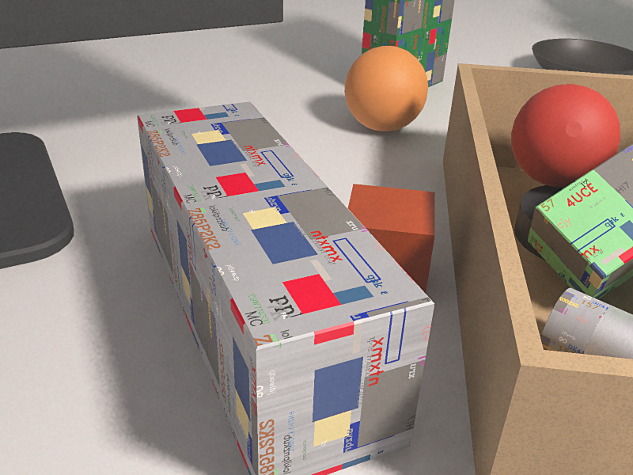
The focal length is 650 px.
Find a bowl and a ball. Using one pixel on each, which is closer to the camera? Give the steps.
Bowl: pixel (583, 56), depth ≈ 69.3 cm
Ball: pixel (386, 88), depth ≈ 49.1 cm
Comparison: 49.1 < 69.3
Closer: ball
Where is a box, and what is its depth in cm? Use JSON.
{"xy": [283, 294], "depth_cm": 22.6}
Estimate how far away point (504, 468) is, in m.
0.227
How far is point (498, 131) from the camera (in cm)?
46.7
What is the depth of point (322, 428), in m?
0.237
